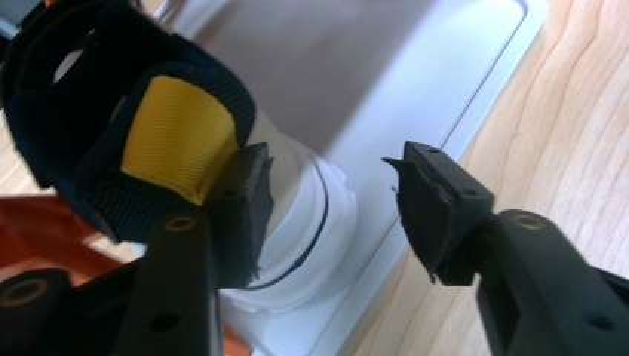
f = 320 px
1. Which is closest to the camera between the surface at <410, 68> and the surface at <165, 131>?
surface at <165, 131>
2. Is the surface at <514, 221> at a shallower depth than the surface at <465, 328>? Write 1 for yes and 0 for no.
1
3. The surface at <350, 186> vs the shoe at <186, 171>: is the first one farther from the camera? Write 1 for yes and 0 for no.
1
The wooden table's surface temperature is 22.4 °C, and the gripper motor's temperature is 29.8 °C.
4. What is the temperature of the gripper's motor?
The gripper motor's temperature is 29.8 °C.
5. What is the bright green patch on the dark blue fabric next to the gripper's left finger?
The patch on the dark blue fabric is yellow, not green.
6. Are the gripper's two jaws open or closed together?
Open, with a gap between them
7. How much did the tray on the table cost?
I can't tell the tray's price from the photo.
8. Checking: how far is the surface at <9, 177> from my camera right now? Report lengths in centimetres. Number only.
24.3
